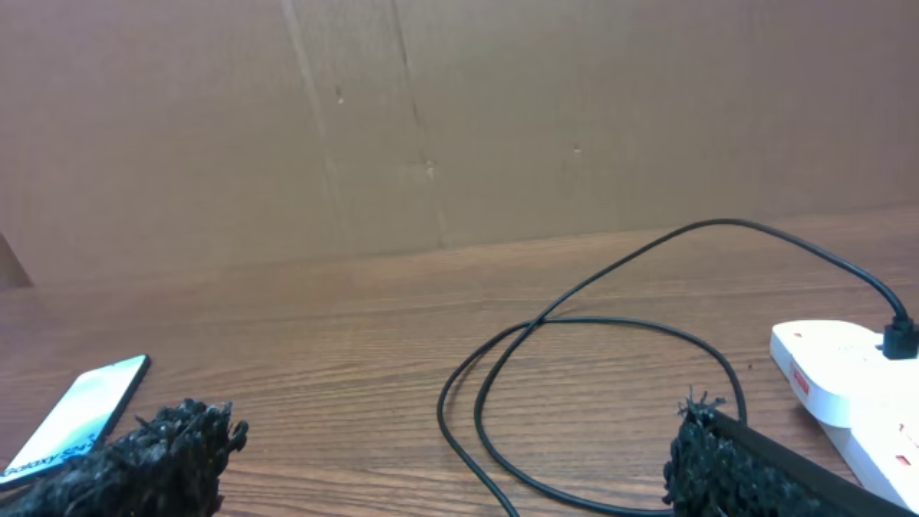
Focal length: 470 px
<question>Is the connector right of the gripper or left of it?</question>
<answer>Right</answer>
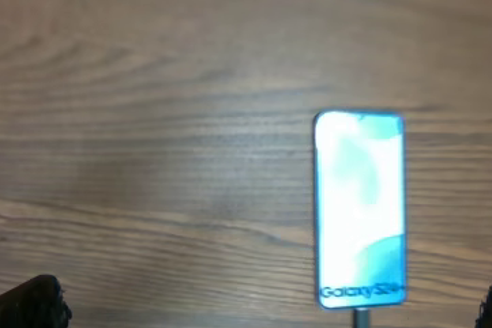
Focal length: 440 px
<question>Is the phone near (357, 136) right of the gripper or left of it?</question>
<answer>Right</answer>
